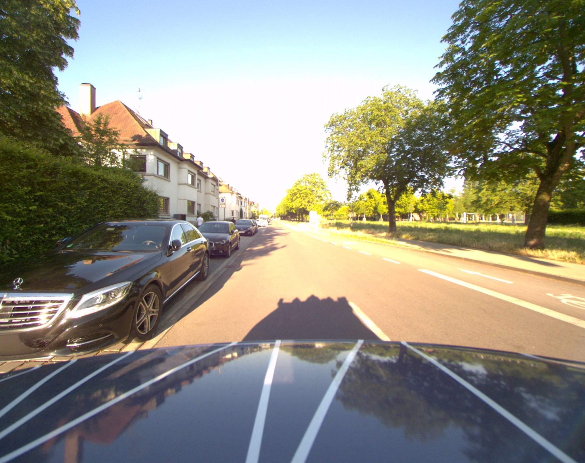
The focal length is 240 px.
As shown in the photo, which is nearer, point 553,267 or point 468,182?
point 553,267

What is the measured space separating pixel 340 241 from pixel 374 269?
902 cm

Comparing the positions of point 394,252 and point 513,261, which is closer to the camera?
point 513,261

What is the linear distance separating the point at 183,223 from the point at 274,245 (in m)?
11.2

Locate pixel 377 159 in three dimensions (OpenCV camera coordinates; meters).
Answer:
(5.32, -4.57, 15.64)

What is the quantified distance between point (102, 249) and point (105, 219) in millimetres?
4561

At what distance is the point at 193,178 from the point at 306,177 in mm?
34915

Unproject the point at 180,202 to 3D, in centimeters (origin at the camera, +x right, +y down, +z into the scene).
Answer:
(-1073, -278, 2260)

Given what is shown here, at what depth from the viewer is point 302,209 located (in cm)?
6719

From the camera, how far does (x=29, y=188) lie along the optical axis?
528 centimetres

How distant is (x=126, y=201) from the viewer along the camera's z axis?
9214mm

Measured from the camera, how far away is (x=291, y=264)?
8772 mm

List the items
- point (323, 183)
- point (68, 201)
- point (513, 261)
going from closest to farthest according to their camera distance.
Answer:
point (68, 201) < point (513, 261) < point (323, 183)

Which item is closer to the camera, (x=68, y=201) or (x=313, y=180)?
(x=68, y=201)

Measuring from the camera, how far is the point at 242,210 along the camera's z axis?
64.2 m

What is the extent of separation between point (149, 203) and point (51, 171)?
5106mm

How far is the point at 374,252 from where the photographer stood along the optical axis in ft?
37.3

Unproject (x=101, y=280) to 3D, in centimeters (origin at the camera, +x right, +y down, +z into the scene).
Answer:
(-228, 57, 279)

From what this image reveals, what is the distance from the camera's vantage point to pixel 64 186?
20.9ft

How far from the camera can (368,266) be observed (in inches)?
322

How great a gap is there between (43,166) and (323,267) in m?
8.13

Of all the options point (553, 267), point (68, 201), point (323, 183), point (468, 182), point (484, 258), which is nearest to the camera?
point (68, 201)

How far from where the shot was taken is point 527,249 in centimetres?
912
